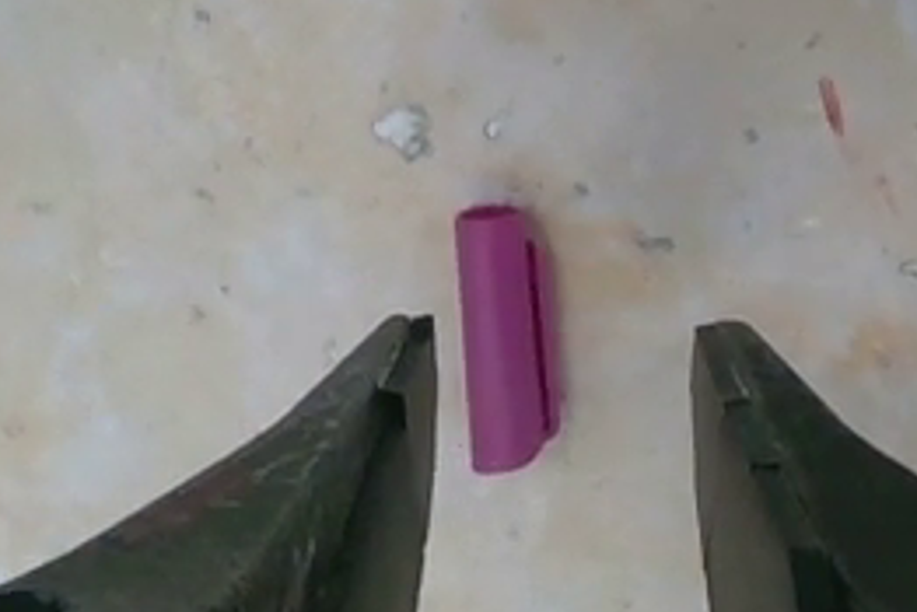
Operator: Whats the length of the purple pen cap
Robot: Roughly 0.043 m.
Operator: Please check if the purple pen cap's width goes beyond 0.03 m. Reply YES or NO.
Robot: NO.
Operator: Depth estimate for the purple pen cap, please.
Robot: Roughly 0.217 m.
